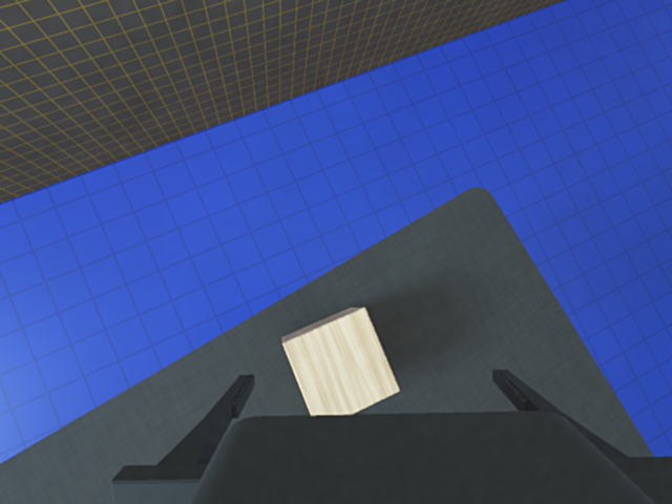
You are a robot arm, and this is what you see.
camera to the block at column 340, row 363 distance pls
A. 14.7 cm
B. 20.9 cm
B. 20.9 cm
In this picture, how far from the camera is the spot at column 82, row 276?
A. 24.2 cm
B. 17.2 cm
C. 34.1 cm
A. 24.2 cm
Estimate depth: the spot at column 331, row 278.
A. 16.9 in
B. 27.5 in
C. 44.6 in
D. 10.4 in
D. 10.4 in
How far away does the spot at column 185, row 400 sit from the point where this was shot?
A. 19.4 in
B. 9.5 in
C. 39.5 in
B. 9.5 in
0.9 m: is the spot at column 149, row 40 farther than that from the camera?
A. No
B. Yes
A. No
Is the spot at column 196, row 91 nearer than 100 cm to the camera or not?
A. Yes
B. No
A. Yes
